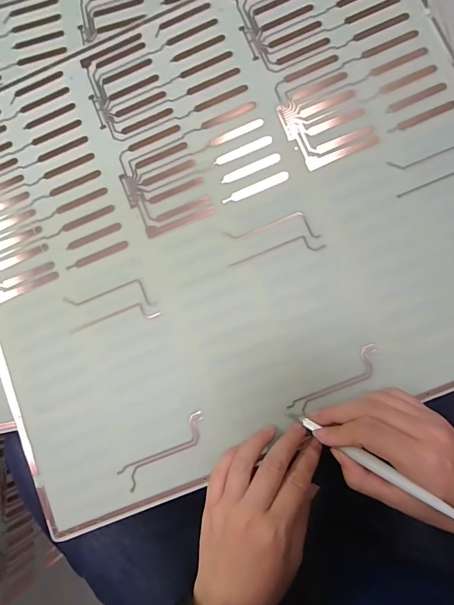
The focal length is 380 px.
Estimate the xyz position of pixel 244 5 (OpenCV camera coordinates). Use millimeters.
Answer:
(15, -280, 391)

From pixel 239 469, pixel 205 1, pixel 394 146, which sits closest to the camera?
pixel 239 469

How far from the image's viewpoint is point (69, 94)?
39.0 centimetres

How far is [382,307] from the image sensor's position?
331 mm

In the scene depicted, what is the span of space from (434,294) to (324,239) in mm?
103

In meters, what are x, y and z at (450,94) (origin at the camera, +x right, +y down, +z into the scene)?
(0.196, -0.179, 0.361)

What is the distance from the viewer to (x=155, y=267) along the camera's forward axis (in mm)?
351

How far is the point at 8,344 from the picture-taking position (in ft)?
1.133

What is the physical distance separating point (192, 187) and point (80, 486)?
288 millimetres

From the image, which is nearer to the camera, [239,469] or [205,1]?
[239,469]

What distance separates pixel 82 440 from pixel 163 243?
19.2 centimetres

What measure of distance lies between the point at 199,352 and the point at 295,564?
18.1 centimetres

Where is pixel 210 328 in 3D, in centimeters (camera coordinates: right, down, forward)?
(-1.5, 2.6, 34.0)

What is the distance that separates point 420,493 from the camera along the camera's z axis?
24.6 cm

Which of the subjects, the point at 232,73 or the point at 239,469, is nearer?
the point at 239,469

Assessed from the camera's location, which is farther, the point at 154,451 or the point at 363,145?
the point at 363,145

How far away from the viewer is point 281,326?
33.5cm

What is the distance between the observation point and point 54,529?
1.021ft

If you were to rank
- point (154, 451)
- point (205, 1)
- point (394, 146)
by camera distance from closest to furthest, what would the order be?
point (154, 451), point (394, 146), point (205, 1)

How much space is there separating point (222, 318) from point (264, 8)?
0.300 m

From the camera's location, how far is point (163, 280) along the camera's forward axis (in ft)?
1.145

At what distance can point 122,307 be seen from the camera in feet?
1.140

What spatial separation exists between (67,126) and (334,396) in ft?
1.176
